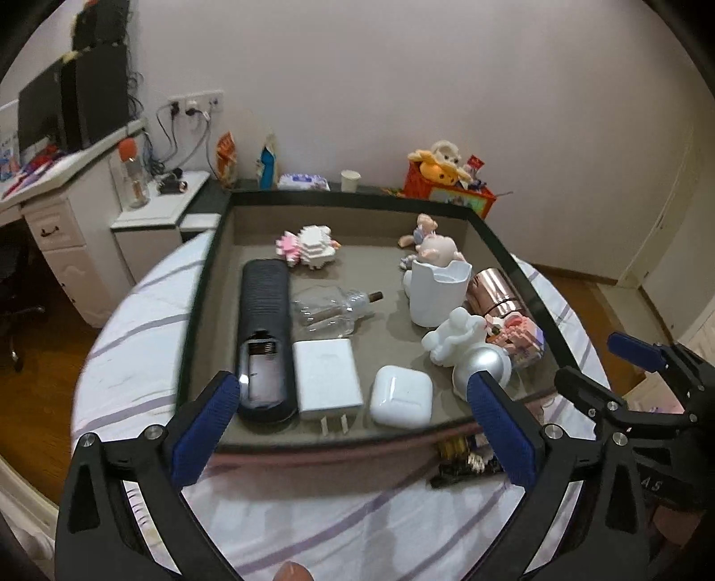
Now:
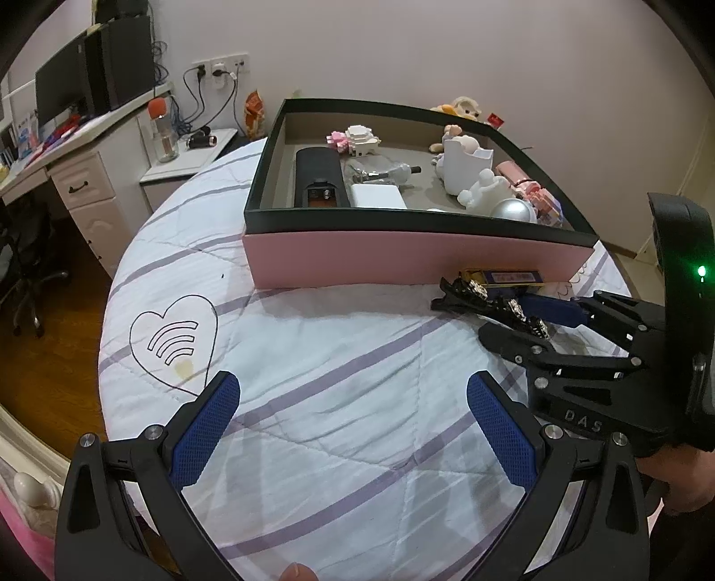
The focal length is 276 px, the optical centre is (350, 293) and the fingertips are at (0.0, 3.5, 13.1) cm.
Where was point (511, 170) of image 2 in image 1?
[490, 285]
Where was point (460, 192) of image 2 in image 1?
[426, 330]
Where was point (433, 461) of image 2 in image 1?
out of view
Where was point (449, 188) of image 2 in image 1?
[415, 317]
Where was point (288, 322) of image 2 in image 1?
[236, 505]
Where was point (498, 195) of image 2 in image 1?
[470, 343]
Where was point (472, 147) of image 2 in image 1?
[446, 255]
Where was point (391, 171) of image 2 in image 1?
[345, 306]
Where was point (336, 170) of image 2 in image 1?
[282, 306]
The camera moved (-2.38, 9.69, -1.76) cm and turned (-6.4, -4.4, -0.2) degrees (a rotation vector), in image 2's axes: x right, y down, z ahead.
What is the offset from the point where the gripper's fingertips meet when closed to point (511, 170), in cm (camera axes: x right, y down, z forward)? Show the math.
Same point in image 1: (490, 285)
Lens distortion: too large to triangulate
Estimated depth ≈ 23.5 cm
Right of the camera ≈ 17.0 cm
Down from the camera ≈ -13.1 cm
Offset = (right, down, depth) - fingertips = (17.0, -13.1, 23.5) - (0.0, 3.5, 13.1) = (17.0, -16.6, 10.4) cm
Between the fingers? no
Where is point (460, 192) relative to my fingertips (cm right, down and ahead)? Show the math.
Same point in image 1: (426, 330)
Lens distortion: too large to triangulate
Estimated depth ≈ 23.7 cm
Right of the camera ≈ 10.5 cm
Down from the camera ≈ -9.7 cm
Offset = (right, down, depth) - fingertips = (10.5, -9.7, 23.7) - (0.0, 3.5, 13.1) = (10.5, -13.2, 10.6) cm
Between the fingers? no
